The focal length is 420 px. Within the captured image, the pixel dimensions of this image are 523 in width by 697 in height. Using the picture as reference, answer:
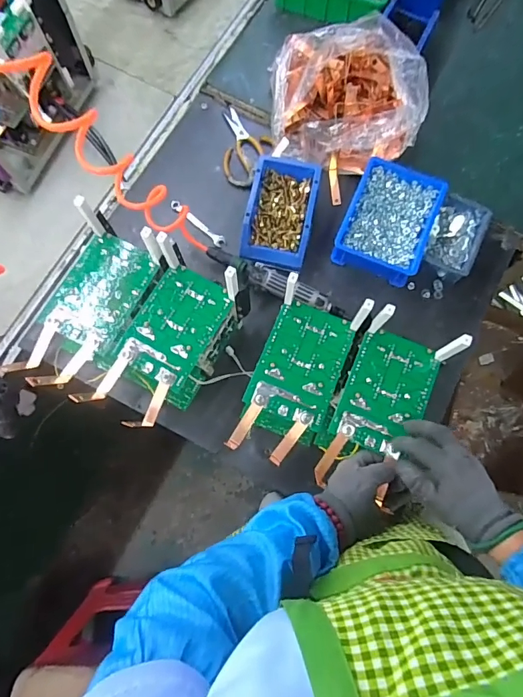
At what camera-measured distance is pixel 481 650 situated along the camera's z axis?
218 millimetres

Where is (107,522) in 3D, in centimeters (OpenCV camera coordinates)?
(-48.8, 55.0, 134.3)

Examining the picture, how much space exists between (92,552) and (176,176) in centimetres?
115.1

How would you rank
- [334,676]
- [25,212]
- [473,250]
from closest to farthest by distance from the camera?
[334,676] → [473,250] → [25,212]

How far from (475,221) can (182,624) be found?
2.484 feet

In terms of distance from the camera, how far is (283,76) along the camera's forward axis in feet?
2.442

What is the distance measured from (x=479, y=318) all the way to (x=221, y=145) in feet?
1.914

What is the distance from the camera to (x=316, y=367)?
0.591 meters

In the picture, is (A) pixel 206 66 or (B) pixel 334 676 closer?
(B) pixel 334 676

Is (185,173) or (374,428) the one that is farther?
(185,173)

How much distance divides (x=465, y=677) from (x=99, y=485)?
1.347 metres

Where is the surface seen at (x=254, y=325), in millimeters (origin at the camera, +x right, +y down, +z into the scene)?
(-12, -41, 748)

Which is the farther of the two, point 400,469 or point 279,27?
point 279,27

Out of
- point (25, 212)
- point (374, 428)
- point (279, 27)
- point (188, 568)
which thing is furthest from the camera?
point (279, 27)

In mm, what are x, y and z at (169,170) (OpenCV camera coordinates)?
(-179, -348, 826)

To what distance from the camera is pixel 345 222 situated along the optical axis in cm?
73.7

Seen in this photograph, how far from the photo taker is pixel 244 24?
35.94 inches

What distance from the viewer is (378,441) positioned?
566mm

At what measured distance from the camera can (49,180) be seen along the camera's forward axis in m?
0.820

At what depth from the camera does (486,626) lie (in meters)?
0.232

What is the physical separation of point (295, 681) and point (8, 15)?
0.931 metres

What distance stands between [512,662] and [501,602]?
51 millimetres

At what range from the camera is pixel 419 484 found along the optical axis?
1.637 ft
